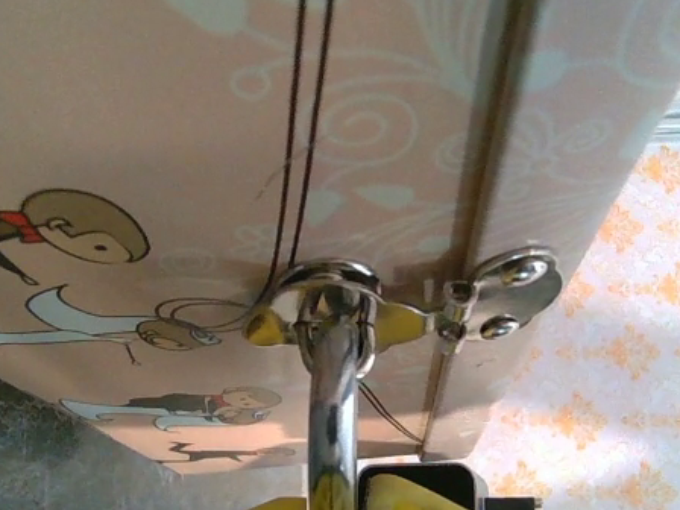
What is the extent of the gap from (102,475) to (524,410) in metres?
0.536

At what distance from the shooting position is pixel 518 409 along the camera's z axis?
0.621 meters

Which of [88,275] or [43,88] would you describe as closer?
[43,88]

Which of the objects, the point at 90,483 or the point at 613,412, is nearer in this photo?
the point at 90,483

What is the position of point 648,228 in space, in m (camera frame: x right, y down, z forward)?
(0.349, -0.029, 0.677)

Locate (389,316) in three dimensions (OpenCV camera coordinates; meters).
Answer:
(0.007, 0.008, 0.081)

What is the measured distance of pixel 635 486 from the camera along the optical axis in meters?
0.586

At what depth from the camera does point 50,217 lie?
6.0 cm

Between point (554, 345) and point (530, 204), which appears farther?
point (554, 345)

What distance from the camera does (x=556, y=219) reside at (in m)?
0.066

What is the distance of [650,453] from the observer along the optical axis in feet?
1.956

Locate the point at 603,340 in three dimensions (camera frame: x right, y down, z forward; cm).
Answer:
(28.5, 9.3, 63.9)

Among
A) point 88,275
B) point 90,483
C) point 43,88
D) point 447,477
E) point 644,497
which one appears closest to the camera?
point 43,88

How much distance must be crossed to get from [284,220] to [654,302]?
26.89 inches

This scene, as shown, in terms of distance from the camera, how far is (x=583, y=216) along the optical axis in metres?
0.065

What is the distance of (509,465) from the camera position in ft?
1.978

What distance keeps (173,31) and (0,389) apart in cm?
10.7

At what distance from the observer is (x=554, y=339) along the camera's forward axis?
0.644m

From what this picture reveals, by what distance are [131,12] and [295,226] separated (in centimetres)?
2.8

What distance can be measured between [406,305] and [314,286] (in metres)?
0.015

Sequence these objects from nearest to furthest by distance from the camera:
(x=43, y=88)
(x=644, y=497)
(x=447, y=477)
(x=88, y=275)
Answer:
(x=43, y=88) < (x=88, y=275) < (x=447, y=477) < (x=644, y=497)

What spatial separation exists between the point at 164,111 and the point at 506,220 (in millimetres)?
37

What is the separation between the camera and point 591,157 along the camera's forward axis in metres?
0.058
